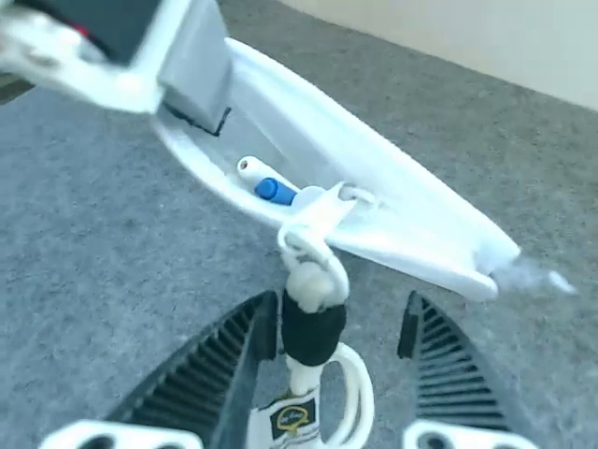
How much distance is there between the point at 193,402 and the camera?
8.6 cm

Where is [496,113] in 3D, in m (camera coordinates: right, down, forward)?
(0.173, -0.103, 0.392)

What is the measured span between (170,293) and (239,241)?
2.51 inches

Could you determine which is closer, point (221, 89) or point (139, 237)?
point (221, 89)

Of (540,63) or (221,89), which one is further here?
(540,63)

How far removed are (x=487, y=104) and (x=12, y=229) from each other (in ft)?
1.455

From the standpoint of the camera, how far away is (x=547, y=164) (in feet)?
1.131

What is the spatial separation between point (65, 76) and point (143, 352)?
234 mm

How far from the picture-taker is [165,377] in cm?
8.9

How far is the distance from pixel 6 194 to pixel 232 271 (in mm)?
248

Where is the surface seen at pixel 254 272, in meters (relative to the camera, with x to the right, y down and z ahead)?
(-0.041, 0.035, 0.313)

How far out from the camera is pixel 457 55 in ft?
1.458

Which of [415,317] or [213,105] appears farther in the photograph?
[213,105]

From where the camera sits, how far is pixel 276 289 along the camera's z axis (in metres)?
0.301

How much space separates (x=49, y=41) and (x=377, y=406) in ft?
0.754

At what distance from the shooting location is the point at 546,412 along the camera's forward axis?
23.0 cm

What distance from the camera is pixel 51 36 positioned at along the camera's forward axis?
0.276ft

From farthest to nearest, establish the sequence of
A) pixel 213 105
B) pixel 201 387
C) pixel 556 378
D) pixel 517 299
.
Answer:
1. pixel 517 299
2. pixel 556 378
3. pixel 213 105
4. pixel 201 387

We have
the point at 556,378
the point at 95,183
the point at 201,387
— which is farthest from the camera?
the point at 95,183

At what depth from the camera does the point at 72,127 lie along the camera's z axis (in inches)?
17.94

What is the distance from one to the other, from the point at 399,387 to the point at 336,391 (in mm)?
37

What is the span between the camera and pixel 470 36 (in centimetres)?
42.2

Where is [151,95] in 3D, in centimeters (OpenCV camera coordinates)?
(-4.0, -3.3, 10.8)
